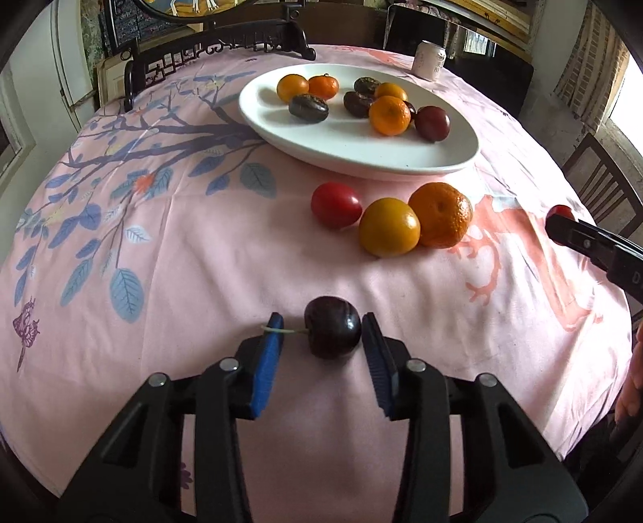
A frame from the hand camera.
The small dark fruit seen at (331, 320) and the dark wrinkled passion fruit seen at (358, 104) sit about 224 mm from each other.
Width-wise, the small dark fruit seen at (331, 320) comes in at 25 mm.
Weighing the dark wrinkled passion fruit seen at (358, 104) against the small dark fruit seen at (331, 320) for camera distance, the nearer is the small dark fruit.
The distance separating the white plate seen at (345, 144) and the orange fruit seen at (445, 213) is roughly 115 mm.
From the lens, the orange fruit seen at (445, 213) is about 138 mm away.
